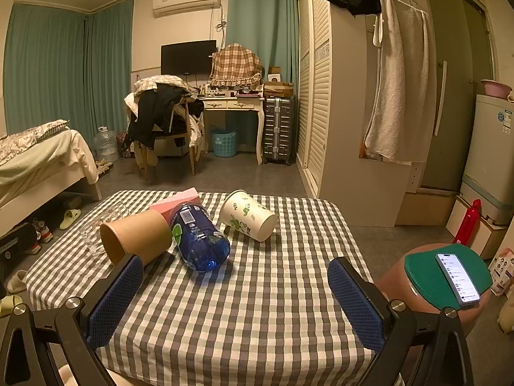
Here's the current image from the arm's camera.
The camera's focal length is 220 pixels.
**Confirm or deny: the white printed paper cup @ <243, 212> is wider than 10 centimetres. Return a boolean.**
False

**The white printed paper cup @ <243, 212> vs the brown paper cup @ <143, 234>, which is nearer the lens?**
The brown paper cup.

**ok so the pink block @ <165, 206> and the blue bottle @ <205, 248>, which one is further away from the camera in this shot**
The pink block.

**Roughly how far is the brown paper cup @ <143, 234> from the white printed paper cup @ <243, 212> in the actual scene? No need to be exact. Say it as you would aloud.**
Sixteen centimetres.

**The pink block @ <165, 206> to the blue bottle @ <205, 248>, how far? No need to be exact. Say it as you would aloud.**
Fourteen centimetres.

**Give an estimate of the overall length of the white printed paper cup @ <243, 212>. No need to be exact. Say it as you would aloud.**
Ten centimetres.

